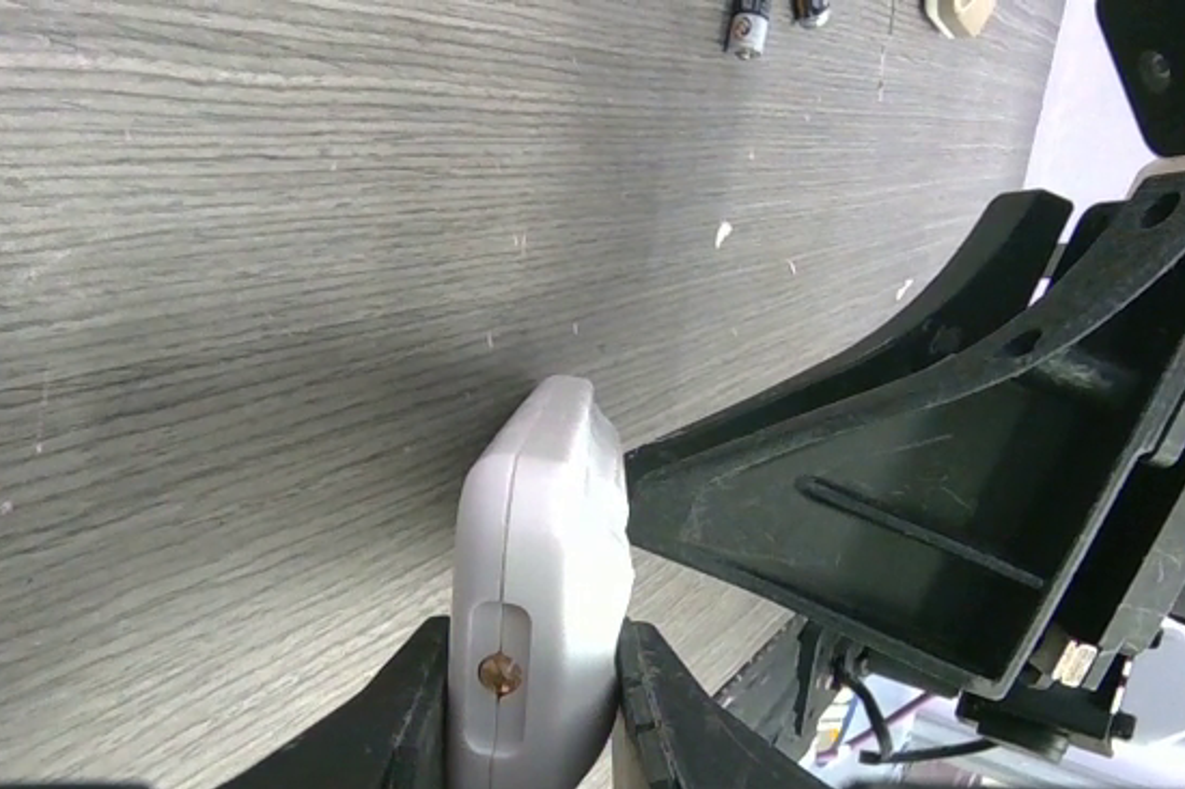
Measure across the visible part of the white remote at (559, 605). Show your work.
Real size ≈ 2.2 cm
Opposite edges: (452, 600), (626, 609)
Apparent size = √((626 - 452)² + (609 - 600)²) = 174 px
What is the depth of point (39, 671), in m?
0.138
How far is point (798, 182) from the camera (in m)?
0.329
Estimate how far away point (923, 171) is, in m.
0.453
